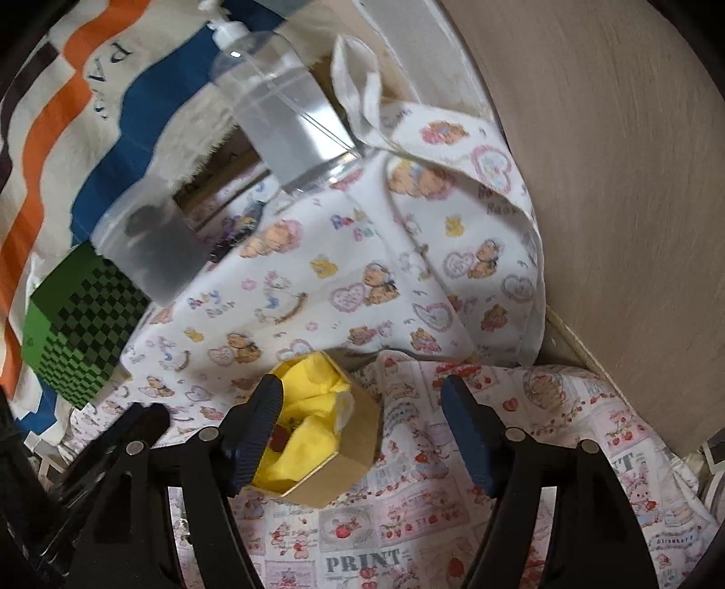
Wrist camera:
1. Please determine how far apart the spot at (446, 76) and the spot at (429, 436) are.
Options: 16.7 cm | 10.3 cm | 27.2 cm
27.2 cm
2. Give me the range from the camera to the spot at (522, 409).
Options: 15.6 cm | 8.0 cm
15.6 cm
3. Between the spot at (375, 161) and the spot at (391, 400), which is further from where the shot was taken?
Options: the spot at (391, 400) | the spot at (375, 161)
the spot at (391, 400)
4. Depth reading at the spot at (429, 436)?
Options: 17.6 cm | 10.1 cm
17.6 cm
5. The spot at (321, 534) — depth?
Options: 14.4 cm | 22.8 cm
14.4 cm
